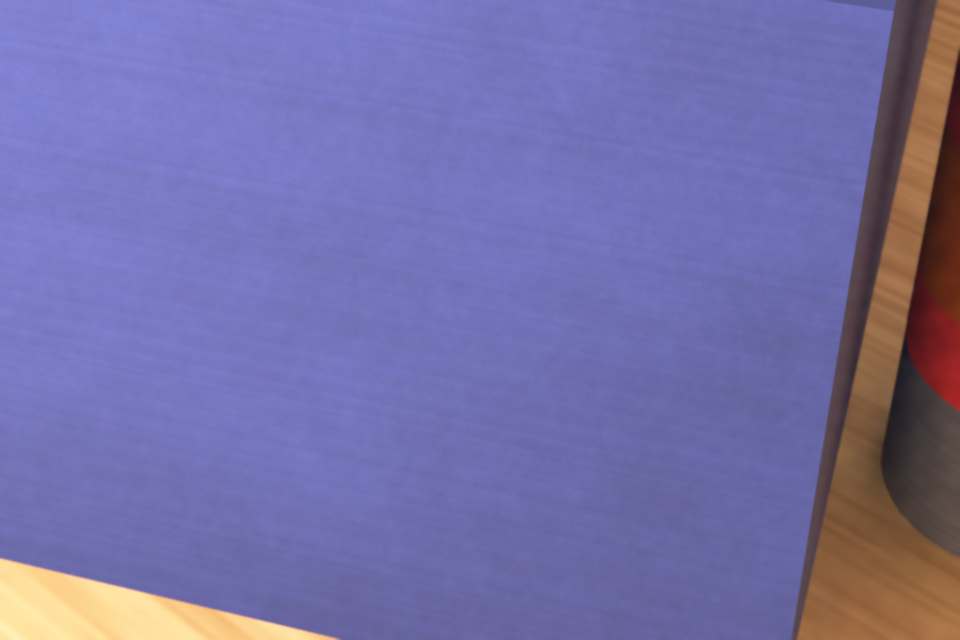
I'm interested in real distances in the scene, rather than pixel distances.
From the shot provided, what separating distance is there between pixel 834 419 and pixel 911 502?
2.70 inches

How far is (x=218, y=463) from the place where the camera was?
0.366 meters

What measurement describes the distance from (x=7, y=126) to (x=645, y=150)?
114 millimetres

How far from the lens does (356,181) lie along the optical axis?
1.010ft

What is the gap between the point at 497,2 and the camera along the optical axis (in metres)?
0.277

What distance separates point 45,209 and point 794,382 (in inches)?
5.37

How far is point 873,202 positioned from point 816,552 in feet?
0.341

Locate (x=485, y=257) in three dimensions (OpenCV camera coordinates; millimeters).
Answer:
(1, -10, 310)

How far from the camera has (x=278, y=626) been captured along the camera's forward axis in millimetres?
394

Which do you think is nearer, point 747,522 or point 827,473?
point 747,522

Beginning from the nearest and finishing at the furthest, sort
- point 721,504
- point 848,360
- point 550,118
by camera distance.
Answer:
1. point 550,118
2. point 721,504
3. point 848,360

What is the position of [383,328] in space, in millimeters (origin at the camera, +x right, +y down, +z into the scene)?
(-17, 2, 328)

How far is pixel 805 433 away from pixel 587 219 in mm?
54

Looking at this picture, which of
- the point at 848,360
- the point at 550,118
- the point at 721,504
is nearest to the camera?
the point at 550,118

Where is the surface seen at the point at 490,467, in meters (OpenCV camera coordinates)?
(0.002, 0.027, 0.343)

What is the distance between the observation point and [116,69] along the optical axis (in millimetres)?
308

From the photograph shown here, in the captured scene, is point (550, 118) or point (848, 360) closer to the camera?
point (550, 118)

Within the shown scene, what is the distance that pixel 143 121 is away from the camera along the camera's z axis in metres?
0.313

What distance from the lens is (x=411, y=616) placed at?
0.379 metres

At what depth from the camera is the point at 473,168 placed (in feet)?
0.980

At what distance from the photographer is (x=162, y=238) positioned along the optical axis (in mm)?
330

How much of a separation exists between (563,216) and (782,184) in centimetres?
3.7
